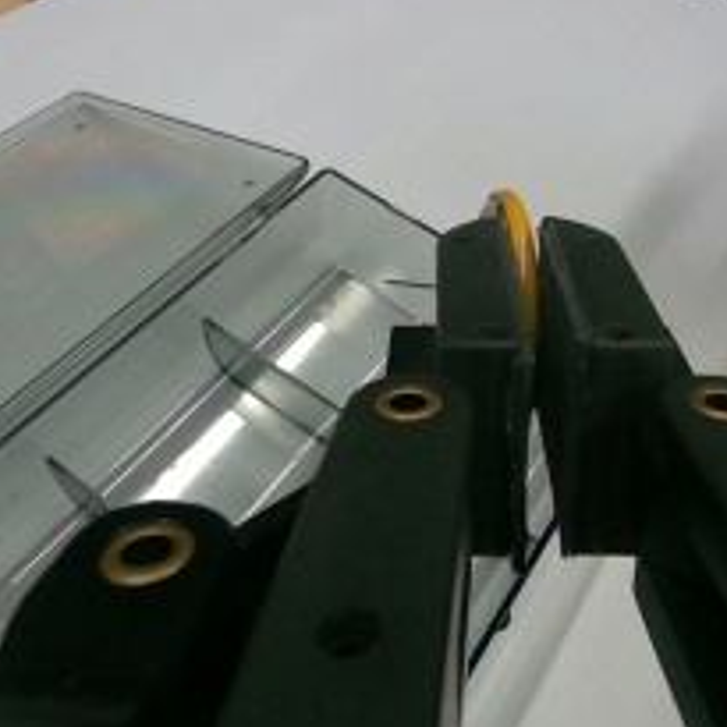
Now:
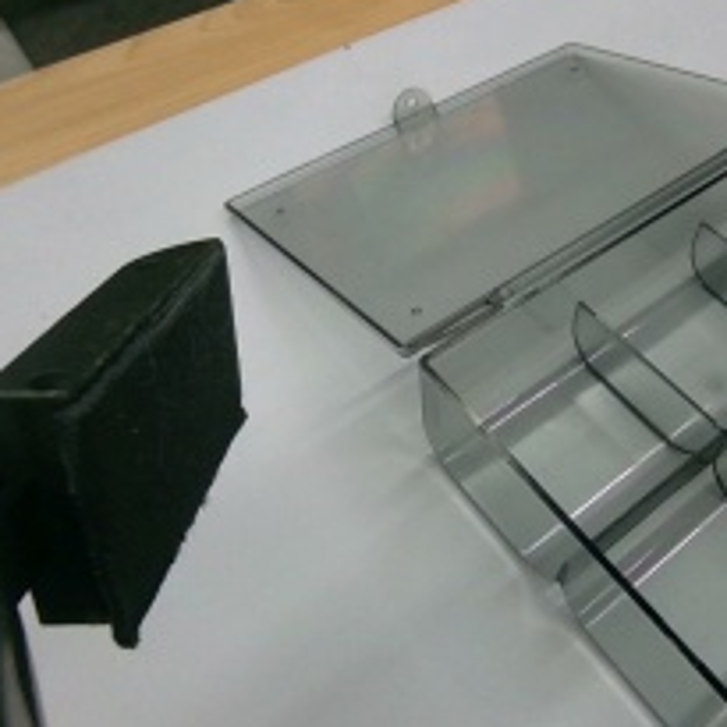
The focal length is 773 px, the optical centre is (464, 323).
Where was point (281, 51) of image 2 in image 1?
out of view
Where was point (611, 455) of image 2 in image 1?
hidden
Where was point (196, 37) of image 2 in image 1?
out of view
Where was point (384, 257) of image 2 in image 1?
out of view
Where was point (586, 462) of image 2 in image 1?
hidden
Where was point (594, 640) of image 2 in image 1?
out of view
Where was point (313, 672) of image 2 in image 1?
out of view
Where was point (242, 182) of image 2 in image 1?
out of view
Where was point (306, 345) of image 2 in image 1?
out of view
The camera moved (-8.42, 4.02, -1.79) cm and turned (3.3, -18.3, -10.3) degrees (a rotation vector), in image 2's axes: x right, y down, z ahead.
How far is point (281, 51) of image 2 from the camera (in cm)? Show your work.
Same point in image 1: out of view, so can't triangulate
Depth ≈ 39.7 cm
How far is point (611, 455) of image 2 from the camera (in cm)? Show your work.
Same point in image 1: hidden, so can't triangulate
Depth ≈ 23.9 cm
